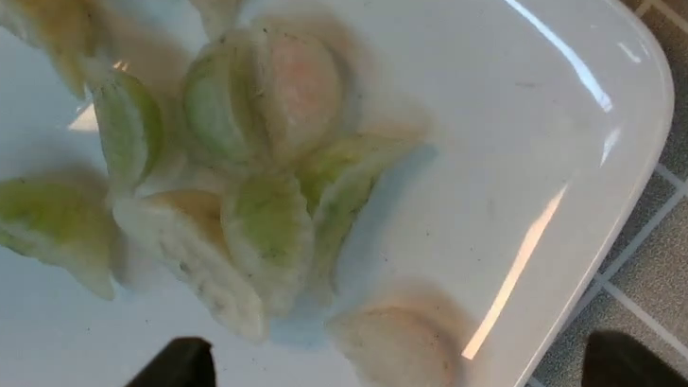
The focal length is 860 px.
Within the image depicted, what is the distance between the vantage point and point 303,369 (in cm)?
28.3

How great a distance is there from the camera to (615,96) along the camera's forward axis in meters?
0.26

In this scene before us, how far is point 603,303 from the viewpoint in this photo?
0.921 ft

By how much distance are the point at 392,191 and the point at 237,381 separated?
8.1 cm

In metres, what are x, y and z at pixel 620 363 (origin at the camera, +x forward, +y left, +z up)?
(0.102, -0.033, -0.020)

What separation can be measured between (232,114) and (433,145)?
65 mm

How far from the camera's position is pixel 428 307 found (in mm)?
279

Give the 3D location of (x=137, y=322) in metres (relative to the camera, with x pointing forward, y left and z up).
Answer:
(0.288, 0.068, -0.043)

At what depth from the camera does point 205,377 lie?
11.0 cm

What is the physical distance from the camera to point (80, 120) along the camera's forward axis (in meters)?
0.29

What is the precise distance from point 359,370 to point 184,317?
0.06 meters

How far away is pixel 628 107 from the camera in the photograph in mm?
259

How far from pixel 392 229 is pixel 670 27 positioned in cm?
11.2

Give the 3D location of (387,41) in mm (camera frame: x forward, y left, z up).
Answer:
(278, -14, 50)

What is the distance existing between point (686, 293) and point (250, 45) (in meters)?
0.16

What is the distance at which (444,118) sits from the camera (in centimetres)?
27.7

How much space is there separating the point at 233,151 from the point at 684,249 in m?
0.15

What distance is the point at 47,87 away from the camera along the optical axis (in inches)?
11.28
